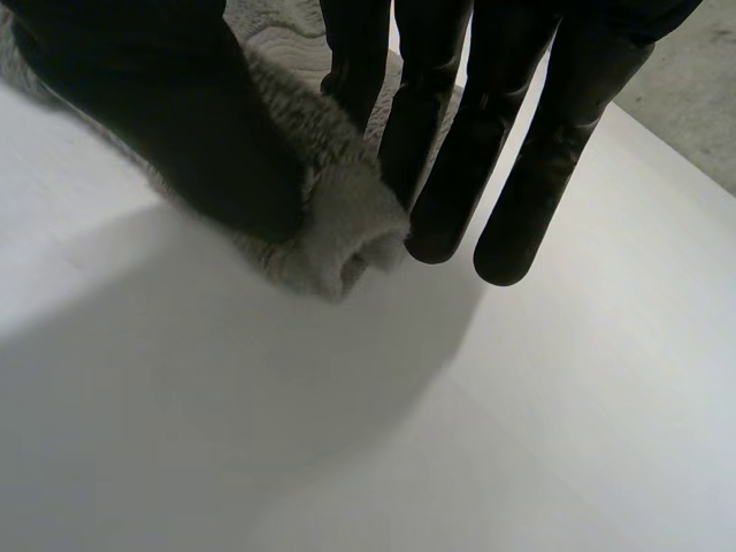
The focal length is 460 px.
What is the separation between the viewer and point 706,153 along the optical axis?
514 mm

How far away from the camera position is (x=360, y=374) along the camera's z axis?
185mm

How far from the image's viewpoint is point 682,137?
519mm

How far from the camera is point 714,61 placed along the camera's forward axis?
1.565 ft

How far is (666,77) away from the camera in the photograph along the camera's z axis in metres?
0.503

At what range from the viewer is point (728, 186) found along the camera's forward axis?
1.695 ft

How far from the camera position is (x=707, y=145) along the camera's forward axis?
0.511m

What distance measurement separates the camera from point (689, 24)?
0.475m

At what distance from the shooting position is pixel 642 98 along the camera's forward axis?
52.3 centimetres
